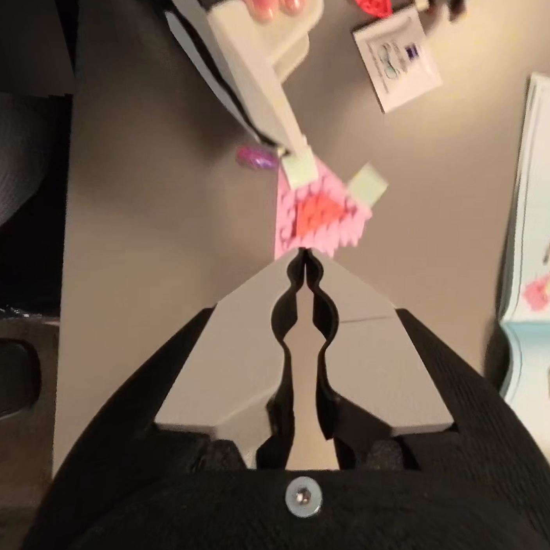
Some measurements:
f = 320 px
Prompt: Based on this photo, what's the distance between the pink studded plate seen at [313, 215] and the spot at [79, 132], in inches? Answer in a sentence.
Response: The vector from the pink studded plate seen at [313, 215] to the spot at [79, 132] has a length of 6.4 in.

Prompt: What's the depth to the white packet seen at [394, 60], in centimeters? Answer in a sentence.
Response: The z-distance from the camera to the white packet seen at [394, 60] is 21.8 cm.

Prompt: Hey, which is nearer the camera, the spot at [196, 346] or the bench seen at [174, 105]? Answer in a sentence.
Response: Comparing the spot at [196, 346] and the bench seen at [174, 105], the smaller distance from the camera belongs to the spot at [196, 346].

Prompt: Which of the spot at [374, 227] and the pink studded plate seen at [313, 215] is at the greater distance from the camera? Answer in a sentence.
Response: Between the spot at [374, 227] and the pink studded plate seen at [313, 215], the one lying at greater depth is the spot at [374, 227].

